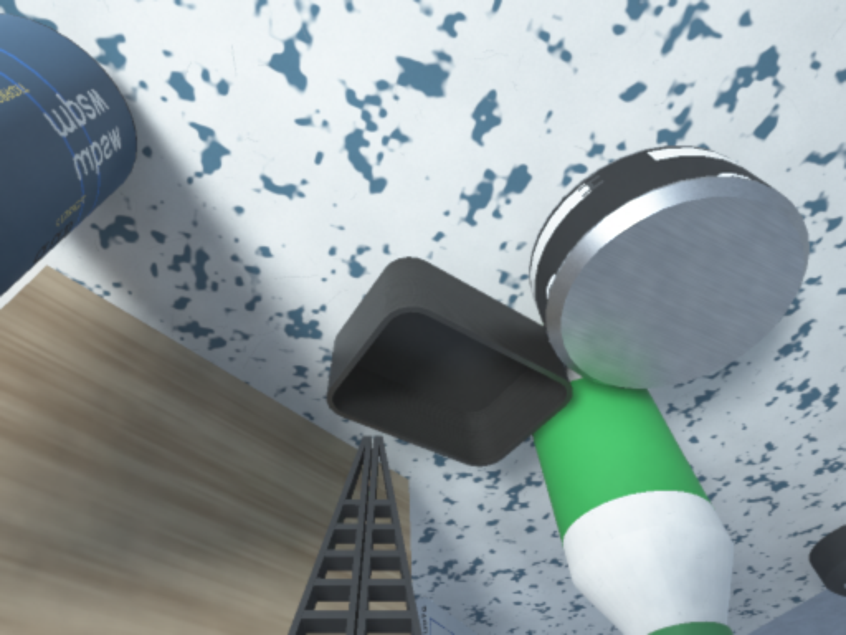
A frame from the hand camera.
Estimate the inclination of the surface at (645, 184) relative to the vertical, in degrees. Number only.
1
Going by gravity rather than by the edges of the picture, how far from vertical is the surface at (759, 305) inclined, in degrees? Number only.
90
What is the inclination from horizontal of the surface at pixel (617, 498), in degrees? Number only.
89
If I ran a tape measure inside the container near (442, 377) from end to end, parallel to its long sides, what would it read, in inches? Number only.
3
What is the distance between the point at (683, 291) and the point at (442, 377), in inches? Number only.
4
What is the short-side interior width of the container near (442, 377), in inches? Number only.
2
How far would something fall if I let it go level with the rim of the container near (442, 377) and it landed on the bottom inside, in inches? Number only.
1
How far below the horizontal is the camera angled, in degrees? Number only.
52
